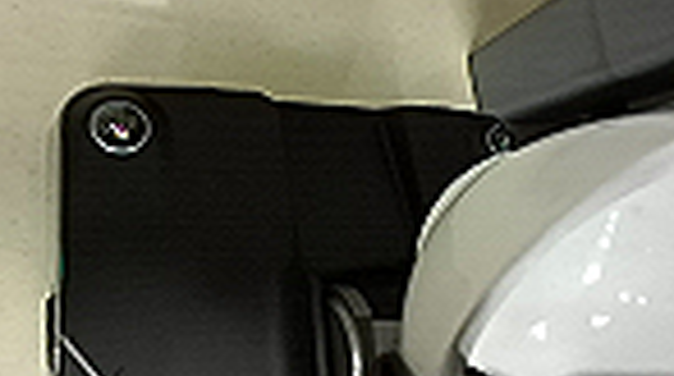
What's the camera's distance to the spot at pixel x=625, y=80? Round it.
The spot at pixel x=625, y=80 sits about 78 cm away.
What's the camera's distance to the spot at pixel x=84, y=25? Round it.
The spot at pixel x=84, y=25 sits about 72 cm away.
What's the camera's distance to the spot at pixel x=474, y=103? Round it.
The spot at pixel x=474, y=103 sits about 104 cm away.
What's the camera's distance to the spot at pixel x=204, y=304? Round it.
The spot at pixel x=204, y=304 sits about 42 cm away.
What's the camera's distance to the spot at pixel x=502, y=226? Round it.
The spot at pixel x=502, y=226 sits about 14 cm away.
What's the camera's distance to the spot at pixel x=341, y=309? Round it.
The spot at pixel x=341, y=309 sits about 40 cm away.
